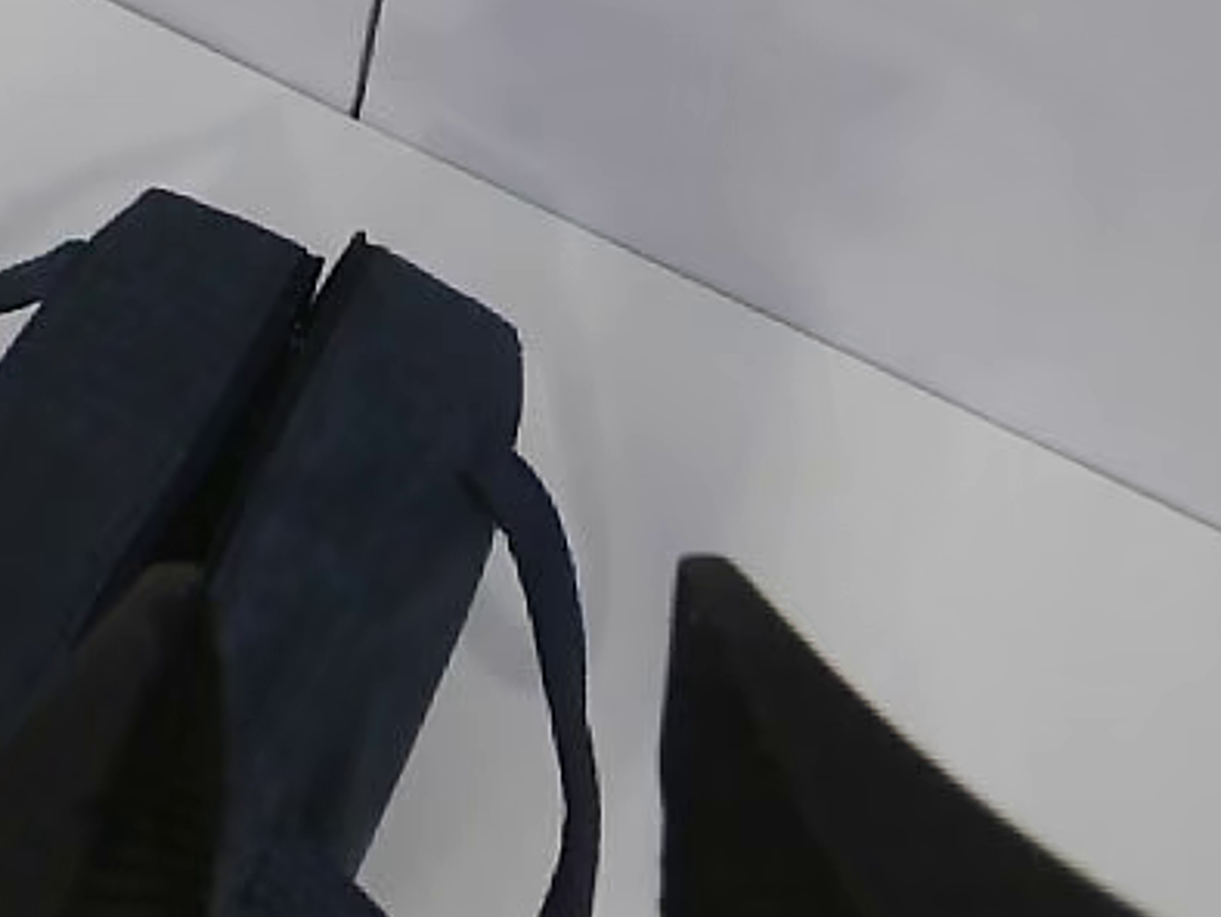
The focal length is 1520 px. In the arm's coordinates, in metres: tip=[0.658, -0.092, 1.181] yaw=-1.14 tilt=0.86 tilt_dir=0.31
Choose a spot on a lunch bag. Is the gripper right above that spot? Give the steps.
Lunch bag: at (323, 481)
Going straight down, the gripper lands at: (257, 914)
Gap right in the image ≈ 0.011 m
Gap up in the image ≈ 0.098 m
Image right, in the arm's axes = (cos(yaw), sin(yaw)) = (cos(-1.14), sin(-1.14)) = (0.418, -0.909)
Image up, in the arm's axes = (-sin(yaw), cos(yaw)) = (0.909, 0.418)
Move = gap right × image right + gap up × image up = 0.011 × (0.418, -0.909) + 0.098 × (0.909, 0.418) = (0.094, 0.031) m
New position = tip + move = (0.658, -0.092) + (0.094, 0.031) = (0.752, -0.061) m
Distance to move = √(0.094² + 0.031²) = 0.099 m
Lined up (within 0.02 m)? 0.099 ≥ 0.02, so no
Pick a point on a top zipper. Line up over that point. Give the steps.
Top zipper: at (295, 351)
Going straight down, the gripper lands at: (257, 914)
Gap right in the image ≈ 0.004 m
Gap up in the image ≈ 0.139 m
Image right, in the arm's axes = (cos(yaw), sin(yaw)) = (cos(-1.14), sin(-1.14)) = (0.418, -0.909)
Image up, in the arm's axes = (-sin(yaw), cos(yaw)) = (0.909, 0.418)
Move = gap right × image right + gap up × image up = 0.004 × (0.418, -0.909) + 0.139 × (0.909, 0.418) = (0.128, 0.054) m
New position = tip + move = (0.658, -0.092) + (0.128, 0.054) = (0.786, -0.038) m
Distance to move = √(0.128² + 0.054²) = 0.139 m
Already lined up (within 0.02 m)? 0.139 ≥ 0.02, so no
